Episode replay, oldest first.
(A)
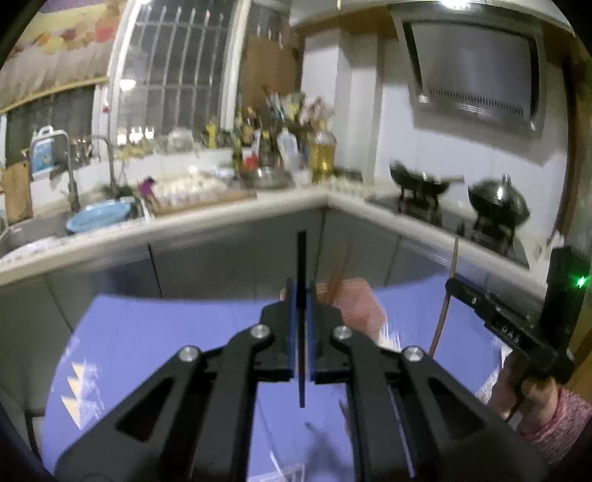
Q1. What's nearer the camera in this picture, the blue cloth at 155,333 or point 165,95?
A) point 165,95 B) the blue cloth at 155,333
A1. B)

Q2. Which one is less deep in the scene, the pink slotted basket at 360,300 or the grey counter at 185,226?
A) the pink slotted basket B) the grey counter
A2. A)

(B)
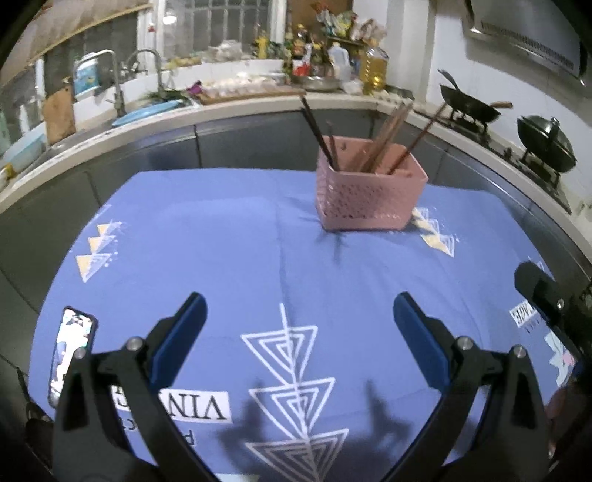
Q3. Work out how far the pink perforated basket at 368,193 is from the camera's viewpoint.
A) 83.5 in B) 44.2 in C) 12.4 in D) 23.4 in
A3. C)

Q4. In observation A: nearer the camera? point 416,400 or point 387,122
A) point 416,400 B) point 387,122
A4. A)

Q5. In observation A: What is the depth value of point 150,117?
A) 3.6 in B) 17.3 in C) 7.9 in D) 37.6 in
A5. D)

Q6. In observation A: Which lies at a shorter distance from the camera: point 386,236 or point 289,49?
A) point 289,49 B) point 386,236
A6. B)

